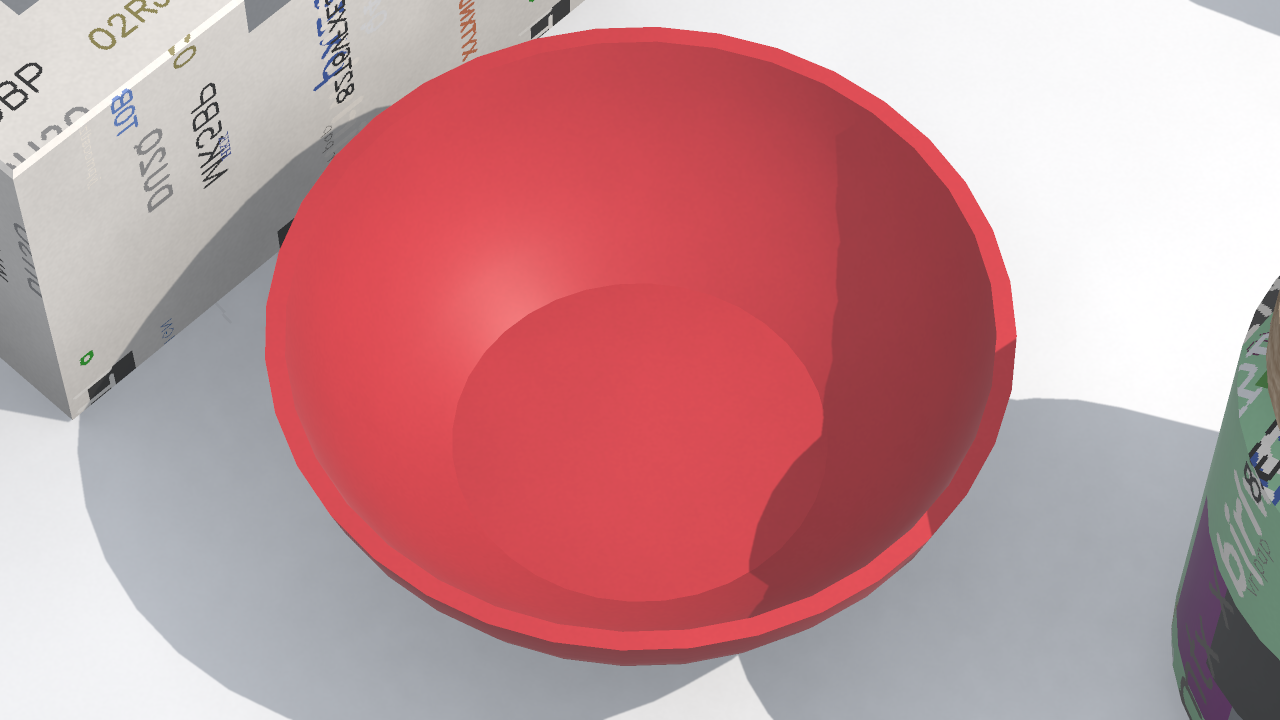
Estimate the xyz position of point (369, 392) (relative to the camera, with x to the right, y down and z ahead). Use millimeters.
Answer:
(-42, 5, 542)

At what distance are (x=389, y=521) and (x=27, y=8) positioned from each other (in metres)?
0.093

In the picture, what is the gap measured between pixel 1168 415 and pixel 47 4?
0.614 feet

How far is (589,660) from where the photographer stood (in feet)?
1.650

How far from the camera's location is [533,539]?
1.771 ft

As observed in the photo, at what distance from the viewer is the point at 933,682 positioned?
0.531m

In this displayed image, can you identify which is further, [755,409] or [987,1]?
[987,1]

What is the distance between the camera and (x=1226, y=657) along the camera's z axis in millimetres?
497

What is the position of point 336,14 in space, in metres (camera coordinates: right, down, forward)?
(-0.047, -0.054, 0.543)

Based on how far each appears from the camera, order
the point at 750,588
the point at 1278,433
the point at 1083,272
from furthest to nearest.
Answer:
the point at 1083,272, the point at 750,588, the point at 1278,433

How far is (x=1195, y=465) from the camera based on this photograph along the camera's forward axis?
552 mm

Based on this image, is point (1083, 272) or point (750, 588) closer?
point (750, 588)

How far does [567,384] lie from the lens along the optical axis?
0.556 meters

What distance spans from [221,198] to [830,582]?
11.5cm

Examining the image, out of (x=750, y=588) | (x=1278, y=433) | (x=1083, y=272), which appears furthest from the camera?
(x=1083, y=272)

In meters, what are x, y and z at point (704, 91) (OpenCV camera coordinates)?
(0.010, -0.043, 0.557)

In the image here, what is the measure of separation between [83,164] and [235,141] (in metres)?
0.035

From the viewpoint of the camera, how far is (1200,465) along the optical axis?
1.812ft

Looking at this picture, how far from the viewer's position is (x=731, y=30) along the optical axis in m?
0.601

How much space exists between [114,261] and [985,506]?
0.141m

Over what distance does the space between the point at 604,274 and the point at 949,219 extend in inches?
2.41

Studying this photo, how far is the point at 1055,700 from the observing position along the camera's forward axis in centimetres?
52.9
